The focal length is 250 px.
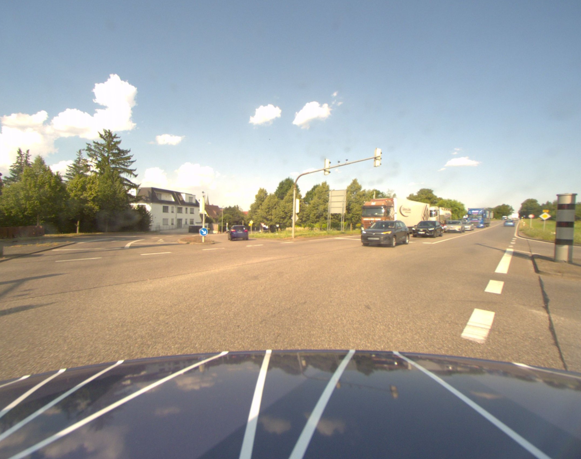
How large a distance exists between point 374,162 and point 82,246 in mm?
20423

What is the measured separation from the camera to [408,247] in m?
16.8

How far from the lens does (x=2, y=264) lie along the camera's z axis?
8.26 metres

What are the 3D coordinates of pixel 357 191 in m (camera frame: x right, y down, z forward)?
(11.88, -6.89, 45.79)

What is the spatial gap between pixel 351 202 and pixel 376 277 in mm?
38243

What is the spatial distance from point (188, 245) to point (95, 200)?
76.1 ft

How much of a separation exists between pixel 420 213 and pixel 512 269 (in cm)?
2490

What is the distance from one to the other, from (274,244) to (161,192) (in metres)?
49.0

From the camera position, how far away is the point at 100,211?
108ft

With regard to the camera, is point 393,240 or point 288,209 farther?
point 288,209

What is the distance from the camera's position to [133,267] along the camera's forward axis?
847 cm

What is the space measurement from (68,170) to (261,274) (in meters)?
55.1

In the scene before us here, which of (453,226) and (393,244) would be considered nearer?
(393,244)

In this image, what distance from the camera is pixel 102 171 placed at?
4014cm

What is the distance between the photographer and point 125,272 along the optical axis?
7.64 metres

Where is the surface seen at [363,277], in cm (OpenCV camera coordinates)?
(220, 145, 781)

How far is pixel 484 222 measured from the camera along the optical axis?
5039cm

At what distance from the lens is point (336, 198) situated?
3096 centimetres

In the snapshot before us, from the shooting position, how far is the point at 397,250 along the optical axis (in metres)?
14.8

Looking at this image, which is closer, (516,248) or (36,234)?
(516,248)

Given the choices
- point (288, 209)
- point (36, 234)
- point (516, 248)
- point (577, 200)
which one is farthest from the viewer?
point (288, 209)

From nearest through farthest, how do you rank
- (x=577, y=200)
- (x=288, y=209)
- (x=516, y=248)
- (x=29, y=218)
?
(x=577, y=200) → (x=516, y=248) → (x=29, y=218) → (x=288, y=209)

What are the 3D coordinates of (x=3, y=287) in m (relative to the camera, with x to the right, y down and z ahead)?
(-7.32, 1.49, 5.69)
